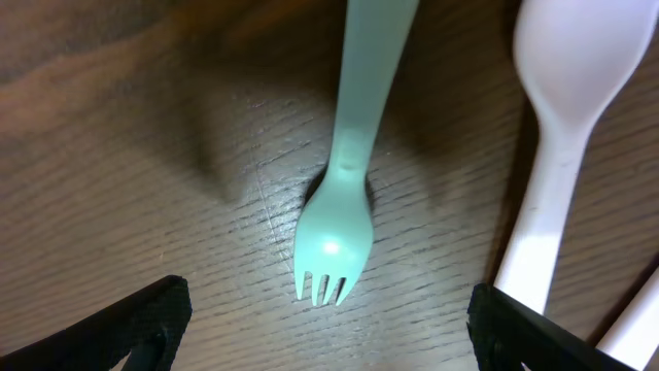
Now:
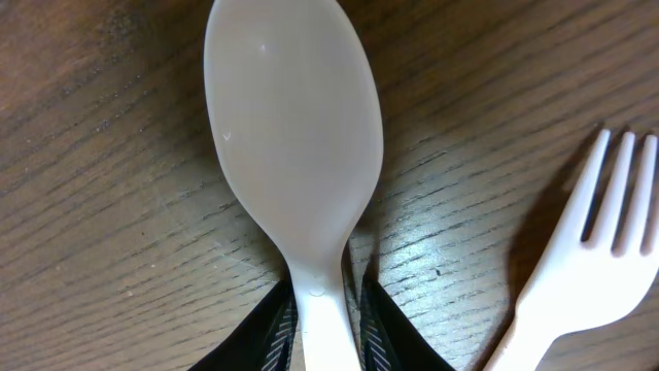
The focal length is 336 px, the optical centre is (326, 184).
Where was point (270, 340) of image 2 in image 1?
on the gripper
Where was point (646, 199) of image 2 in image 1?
out of view
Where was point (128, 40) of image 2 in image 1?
out of view
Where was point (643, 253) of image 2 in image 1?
out of view
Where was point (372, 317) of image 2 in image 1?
on the gripper
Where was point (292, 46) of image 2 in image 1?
out of view
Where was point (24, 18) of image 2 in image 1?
out of view
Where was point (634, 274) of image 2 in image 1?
out of view
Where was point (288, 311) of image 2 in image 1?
on the gripper
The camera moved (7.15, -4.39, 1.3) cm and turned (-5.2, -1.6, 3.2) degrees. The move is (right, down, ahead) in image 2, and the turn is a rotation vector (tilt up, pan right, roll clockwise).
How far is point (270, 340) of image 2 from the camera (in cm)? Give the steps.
Match in image 1: it moves with the camera, so can't triangulate
Depth by eye ≈ 6.4 cm
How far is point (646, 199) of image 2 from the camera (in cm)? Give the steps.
Match in image 1: out of view, so can't triangulate
Depth by eye ≈ 7.0 cm
